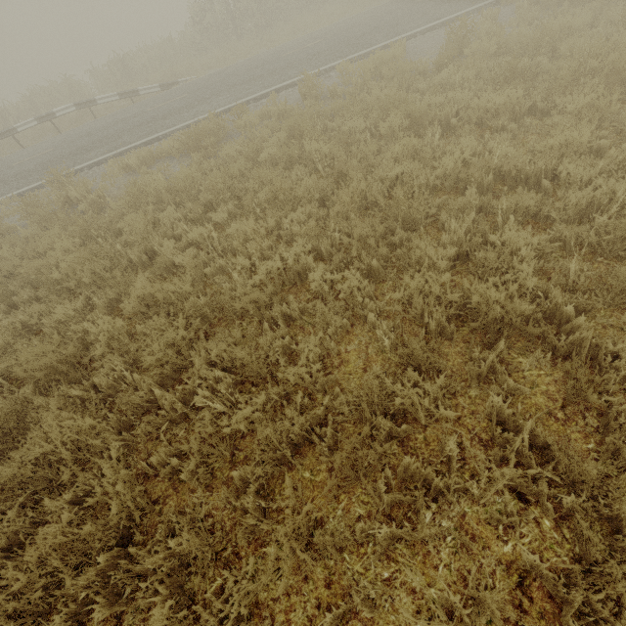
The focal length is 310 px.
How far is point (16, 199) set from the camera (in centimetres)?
993

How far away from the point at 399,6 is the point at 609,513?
17749mm

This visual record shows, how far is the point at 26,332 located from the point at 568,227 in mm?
7854

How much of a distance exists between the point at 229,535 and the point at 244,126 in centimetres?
847

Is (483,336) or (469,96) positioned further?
(469,96)

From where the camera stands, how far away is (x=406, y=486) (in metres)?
2.52

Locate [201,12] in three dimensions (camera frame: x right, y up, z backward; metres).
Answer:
(-6.60, 17.73, -18.45)

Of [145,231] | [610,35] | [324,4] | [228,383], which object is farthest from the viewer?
[324,4]

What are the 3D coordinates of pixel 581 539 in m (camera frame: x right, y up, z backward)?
(1.70, -1.43, -1.98)

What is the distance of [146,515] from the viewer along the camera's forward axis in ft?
9.52

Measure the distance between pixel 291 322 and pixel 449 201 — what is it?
2.70 metres

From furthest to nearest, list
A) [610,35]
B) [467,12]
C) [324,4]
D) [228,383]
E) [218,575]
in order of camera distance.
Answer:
[324,4], [467,12], [610,35], [228,383], [218,575]

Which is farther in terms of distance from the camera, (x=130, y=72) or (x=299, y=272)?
(x=130, y=72)

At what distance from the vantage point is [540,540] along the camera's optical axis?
2.12m

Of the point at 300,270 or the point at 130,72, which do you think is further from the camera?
the point at 130,72

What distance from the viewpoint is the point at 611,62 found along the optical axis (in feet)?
16.2

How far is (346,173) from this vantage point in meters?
5.36

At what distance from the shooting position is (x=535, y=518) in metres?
2.20

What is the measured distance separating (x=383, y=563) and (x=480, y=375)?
166cm

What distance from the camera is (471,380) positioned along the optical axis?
9.03 feet

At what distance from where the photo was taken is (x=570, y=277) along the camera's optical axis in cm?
311

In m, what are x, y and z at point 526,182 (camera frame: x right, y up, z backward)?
(2.93, 1.79, -4.29)
